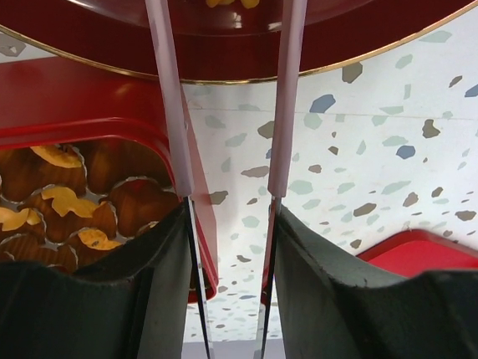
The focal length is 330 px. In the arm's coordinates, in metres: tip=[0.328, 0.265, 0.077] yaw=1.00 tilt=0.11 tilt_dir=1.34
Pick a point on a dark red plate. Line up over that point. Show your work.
Dark red plate: pixel (78, 8)
Where the gripper would land: (221, 113)
Gap right in the picture ≈ -0.058 m
Gap up in the picture ≈ 0.065 m
Picture right, in the arm's axes = (cos(yaw), sin(yaw)) = (cos(1.00), sin(1.00)) = (0.540, 0.841)
Picture up, in the arm's axes = (-sin(yaw), cos(yaw)) = (-0.841, 0.540)
Move = gap right * picture right + gap up * picture up = -0.058 * (0.540, 0.841) + 0.065 * (-0.841, 0.540) = (-0.086, -0.014) m
Target = tip + move = (0.328, 0.265) + (-0.086, -0.014) = (0.242, 0.251) m
Length of the move = sqrt((-0.086)^2 + (-0.014)^2) = 0.087 m
Already lined up (within 0.02 m)? 0.087 >= 0.02, so no
